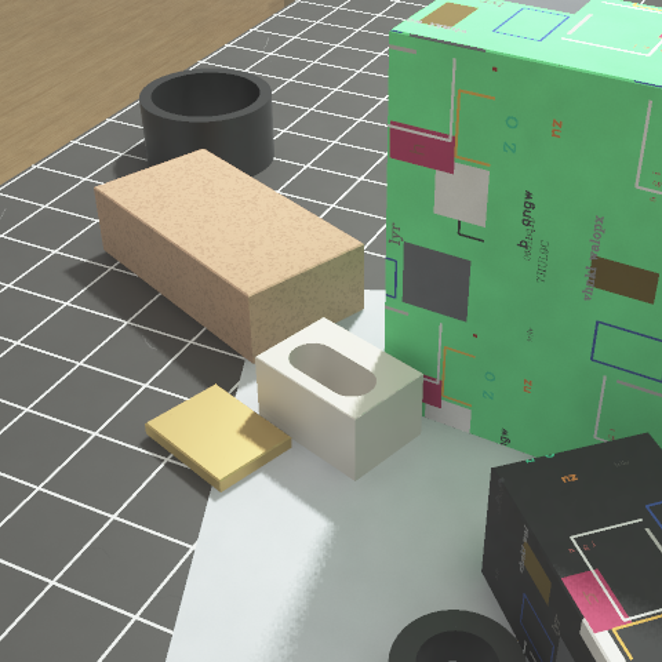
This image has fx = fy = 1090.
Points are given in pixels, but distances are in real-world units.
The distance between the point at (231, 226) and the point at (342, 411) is 0.17 m.
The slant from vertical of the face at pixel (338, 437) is 0 deg.
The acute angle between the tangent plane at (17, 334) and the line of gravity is 90 deg.
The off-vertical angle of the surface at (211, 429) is 90 deg.
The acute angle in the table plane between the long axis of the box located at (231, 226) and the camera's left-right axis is 50 deg.
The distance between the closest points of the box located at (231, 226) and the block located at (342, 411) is 0.03 m.
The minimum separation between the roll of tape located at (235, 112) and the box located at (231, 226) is 0.04 m.
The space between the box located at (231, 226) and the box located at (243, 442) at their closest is 0.03 m.
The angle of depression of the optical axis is 36 deg.
